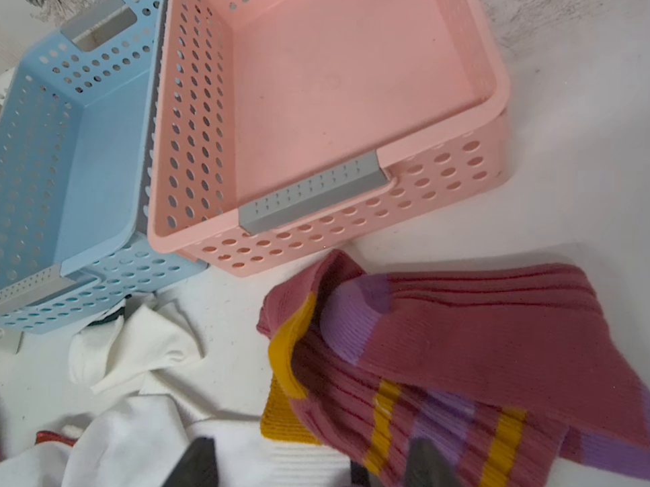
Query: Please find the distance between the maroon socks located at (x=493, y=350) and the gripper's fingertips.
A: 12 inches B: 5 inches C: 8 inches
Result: B
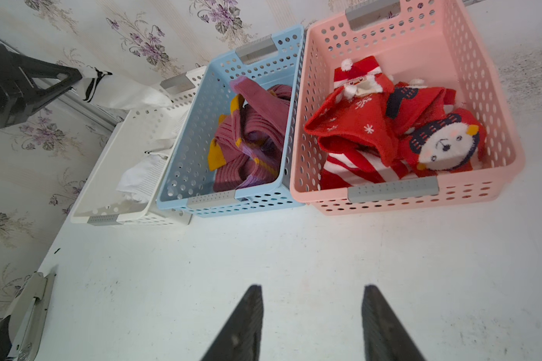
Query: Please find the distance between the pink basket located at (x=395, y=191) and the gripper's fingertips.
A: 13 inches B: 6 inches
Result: B
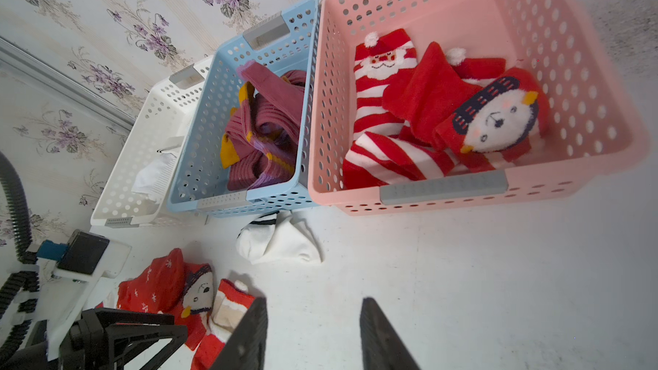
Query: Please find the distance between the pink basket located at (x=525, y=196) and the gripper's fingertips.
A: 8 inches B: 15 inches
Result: A
